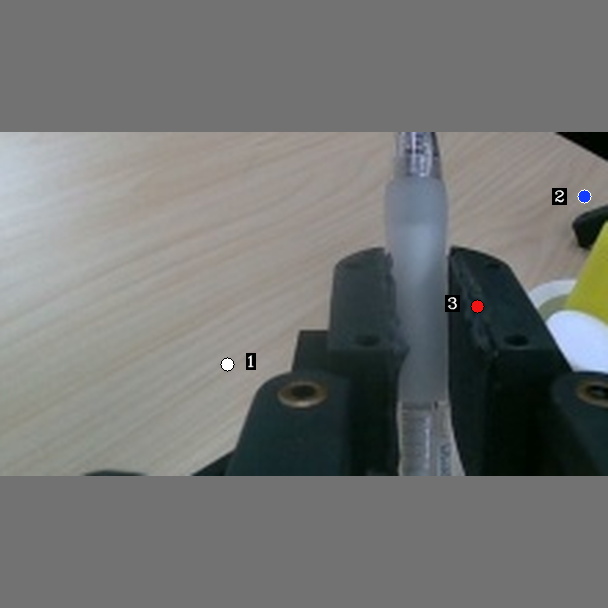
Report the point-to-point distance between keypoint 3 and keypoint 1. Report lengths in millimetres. About 201 mm apart.
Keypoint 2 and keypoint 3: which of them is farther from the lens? It's keypoint 2.
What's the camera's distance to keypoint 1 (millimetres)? Roughly 274 mm.
